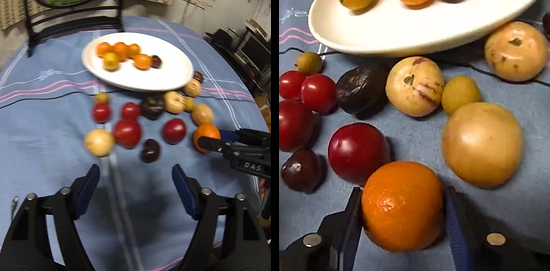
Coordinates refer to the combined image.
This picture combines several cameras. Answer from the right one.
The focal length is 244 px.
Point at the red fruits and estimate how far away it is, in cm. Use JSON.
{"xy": [358, 152], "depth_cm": 13.8}
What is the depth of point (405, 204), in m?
0.100
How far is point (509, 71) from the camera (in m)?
0.143
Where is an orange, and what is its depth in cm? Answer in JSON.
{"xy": [403, 205], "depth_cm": 10.0}
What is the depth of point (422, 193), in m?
0.104
